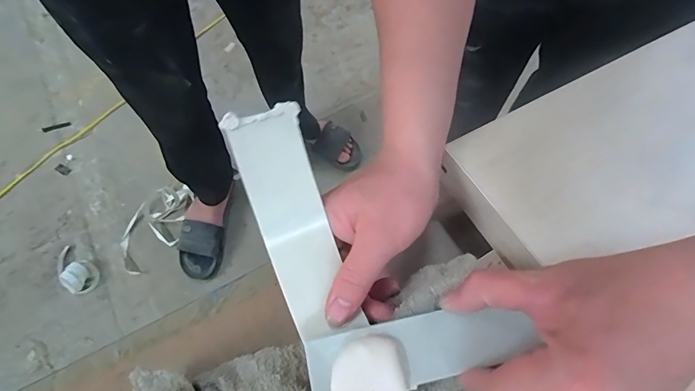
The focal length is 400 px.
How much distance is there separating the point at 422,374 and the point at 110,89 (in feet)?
5.071

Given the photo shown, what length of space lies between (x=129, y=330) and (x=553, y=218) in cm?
100.6

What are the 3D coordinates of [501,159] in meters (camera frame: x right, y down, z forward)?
(0.121, -0.028, 0.316)

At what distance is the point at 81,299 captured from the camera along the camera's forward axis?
1009 millimetres

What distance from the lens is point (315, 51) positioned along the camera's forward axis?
4.619ft

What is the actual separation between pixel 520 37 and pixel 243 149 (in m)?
0.366

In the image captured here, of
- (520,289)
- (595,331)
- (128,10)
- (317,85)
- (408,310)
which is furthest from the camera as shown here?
(317,85)

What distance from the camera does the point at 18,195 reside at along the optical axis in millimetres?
1151

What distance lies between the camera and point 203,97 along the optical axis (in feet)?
2.494

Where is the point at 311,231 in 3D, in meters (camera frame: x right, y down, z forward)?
(-0.024, 0.024, 0.267)

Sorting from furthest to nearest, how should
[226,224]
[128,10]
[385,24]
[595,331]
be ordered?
[226,224] > [128,10] > [385,24] > [595,331]

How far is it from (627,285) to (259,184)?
211mm

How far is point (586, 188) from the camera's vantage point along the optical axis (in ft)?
1.009

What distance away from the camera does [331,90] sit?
54.05 inches

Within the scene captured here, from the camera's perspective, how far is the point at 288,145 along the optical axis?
0.261 metres

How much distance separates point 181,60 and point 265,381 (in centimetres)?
55.0

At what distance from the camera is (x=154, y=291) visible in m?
1.021

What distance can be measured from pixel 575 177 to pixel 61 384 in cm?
46.5

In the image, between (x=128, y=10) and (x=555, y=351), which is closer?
(x=555, y=351)

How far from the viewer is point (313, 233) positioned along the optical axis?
26.7 centimetres

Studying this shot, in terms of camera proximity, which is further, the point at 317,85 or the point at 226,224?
the point at 317,85

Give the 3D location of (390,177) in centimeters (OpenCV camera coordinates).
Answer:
(2.9, -1.2, 26.4)

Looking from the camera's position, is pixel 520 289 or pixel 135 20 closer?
pixel 520 289
